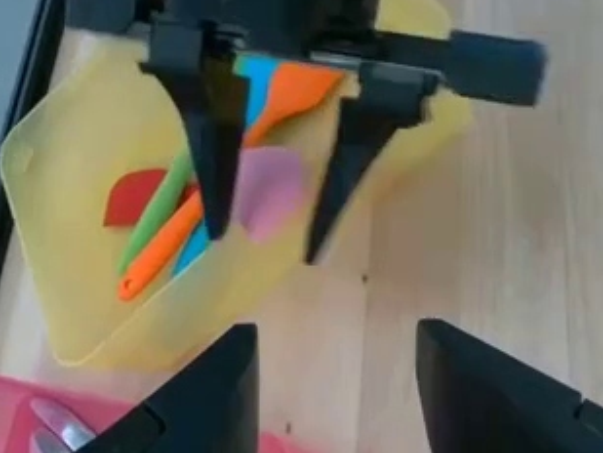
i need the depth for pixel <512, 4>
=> 33.9 centimeters
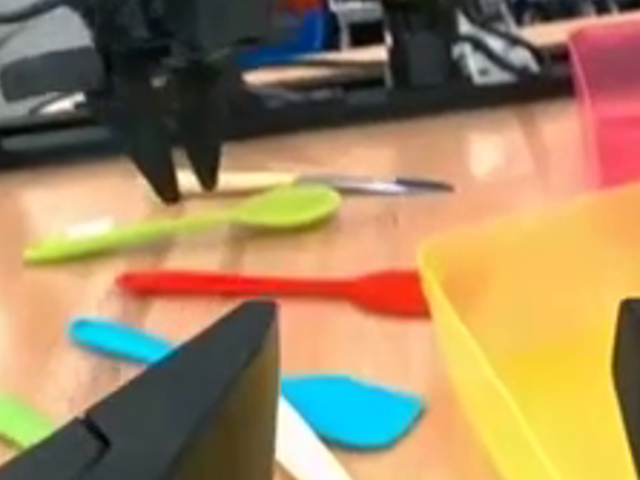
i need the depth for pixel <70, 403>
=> 46.2 centimeters
